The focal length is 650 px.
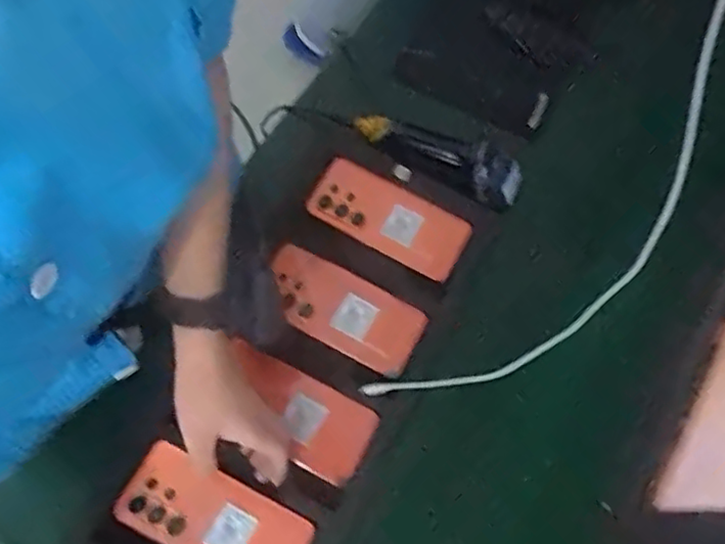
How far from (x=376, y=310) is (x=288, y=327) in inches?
3.55

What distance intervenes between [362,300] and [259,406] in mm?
166

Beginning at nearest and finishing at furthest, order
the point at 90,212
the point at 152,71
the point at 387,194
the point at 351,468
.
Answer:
the point at 152,71 → the point at 90,212 → the point at 351,468 → the point at 387,194

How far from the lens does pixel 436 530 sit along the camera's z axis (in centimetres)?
57.8

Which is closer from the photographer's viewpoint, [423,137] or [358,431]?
[358,431]

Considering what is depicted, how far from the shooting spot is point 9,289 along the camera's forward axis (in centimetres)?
33.8

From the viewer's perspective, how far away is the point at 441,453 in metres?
0.59

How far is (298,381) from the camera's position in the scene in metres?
0.64

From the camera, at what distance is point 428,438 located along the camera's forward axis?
60.2 cm

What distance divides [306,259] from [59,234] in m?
0.35

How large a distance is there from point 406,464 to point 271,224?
28.2cm

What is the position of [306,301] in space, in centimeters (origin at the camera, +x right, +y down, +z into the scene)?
(-5.7, 3.0, 66.6)

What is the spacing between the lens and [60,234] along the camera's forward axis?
0.34 m

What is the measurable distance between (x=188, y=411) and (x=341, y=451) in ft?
0.51

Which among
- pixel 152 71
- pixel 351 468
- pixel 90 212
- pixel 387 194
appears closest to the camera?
pixel 152 71

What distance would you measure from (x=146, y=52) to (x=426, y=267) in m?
0.43

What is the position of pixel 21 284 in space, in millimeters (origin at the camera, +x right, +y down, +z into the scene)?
(-174, 7, 346)

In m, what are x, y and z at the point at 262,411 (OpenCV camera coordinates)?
(-0.085, 0.119, 0.561)

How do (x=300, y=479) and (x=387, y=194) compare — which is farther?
(x=387, y=194)

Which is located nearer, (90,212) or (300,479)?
(90,212)

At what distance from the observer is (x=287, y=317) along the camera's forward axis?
659 millimetres

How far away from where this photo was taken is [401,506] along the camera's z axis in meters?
0.59

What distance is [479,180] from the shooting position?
692 millimetres
